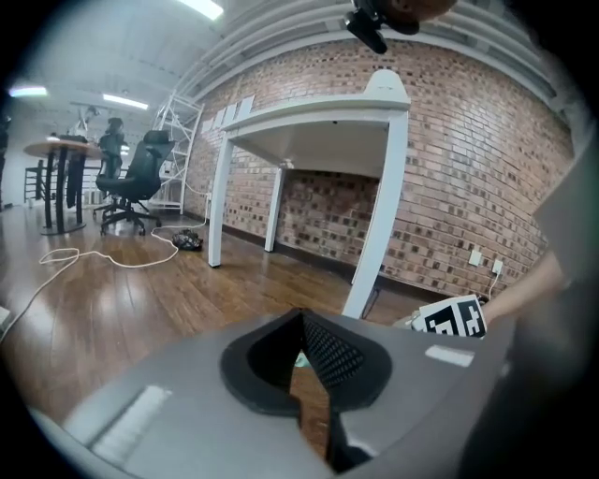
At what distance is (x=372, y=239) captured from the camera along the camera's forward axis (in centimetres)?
33.5

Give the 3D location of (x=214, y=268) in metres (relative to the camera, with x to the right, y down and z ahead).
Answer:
(-0.470, 0.163, 0.716)

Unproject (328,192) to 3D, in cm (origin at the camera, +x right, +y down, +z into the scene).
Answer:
(21.5, -33.2, 95.8)

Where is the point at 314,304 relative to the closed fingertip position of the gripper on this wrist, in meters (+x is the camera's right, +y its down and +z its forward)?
(0.066, 0.244, 0.491)

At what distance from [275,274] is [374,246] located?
60.7 centimetres

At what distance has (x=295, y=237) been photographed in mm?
1112

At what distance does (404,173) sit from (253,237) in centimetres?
130.7

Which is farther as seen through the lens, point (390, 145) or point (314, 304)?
point (314, 304)

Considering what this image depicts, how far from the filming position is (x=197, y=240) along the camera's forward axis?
2.797 ft

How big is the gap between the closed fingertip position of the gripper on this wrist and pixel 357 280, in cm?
30.3

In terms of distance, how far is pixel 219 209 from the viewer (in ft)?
2.185

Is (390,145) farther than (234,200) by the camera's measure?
No

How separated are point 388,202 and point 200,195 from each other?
7.117 ft

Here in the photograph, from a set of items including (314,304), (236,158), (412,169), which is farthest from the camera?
(236,158)

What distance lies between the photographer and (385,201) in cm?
31.3

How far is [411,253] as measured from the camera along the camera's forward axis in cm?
75.9

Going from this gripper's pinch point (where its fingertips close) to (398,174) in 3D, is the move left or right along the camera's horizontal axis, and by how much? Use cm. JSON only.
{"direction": "right", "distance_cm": 23.9}

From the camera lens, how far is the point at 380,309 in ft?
2.049

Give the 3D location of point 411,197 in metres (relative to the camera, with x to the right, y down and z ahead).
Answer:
(0.708, -0.259, 0.730)

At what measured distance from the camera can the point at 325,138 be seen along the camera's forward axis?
491 millimetres

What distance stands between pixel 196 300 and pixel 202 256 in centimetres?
44.3

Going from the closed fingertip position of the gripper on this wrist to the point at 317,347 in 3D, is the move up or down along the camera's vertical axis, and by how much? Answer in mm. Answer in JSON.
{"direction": "down", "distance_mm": 19}

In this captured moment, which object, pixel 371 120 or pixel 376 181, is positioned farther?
pixel 376 181

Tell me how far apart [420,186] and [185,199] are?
294.1 cm

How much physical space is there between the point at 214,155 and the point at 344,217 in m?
1.771

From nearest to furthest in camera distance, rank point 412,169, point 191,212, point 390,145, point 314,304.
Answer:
point 390,145 → point 314,304 → point 412,169 → point 191,212

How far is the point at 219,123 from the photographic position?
144.1 centimetres
